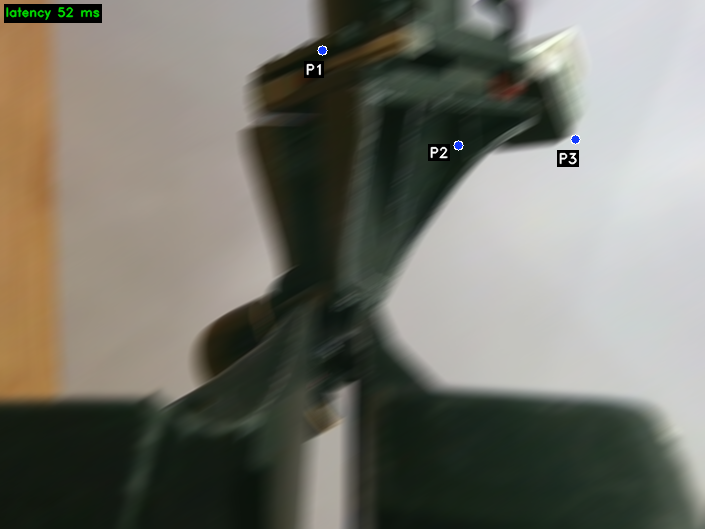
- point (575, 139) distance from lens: 0.52m
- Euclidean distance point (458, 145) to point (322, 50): 0.07m
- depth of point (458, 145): 0.18m
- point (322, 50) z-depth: 0.15m
